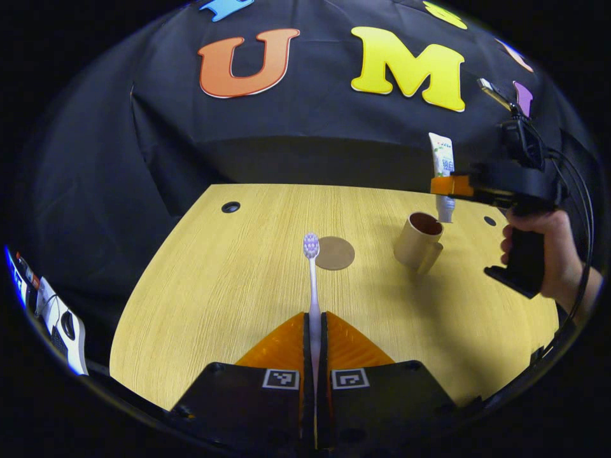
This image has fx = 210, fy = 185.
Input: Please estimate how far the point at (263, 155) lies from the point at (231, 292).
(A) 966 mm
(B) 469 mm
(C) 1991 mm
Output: B
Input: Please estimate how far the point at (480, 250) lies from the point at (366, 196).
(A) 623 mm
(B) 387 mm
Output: B
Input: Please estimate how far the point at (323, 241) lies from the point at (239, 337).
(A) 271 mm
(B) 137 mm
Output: A
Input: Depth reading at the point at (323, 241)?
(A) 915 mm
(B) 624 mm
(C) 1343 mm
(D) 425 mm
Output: D
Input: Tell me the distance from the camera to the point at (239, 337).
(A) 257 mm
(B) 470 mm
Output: A
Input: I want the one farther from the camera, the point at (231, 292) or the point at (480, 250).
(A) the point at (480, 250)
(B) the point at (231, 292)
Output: A
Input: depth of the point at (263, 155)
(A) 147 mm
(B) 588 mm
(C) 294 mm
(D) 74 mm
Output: B
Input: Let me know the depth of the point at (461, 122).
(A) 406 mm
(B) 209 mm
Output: A
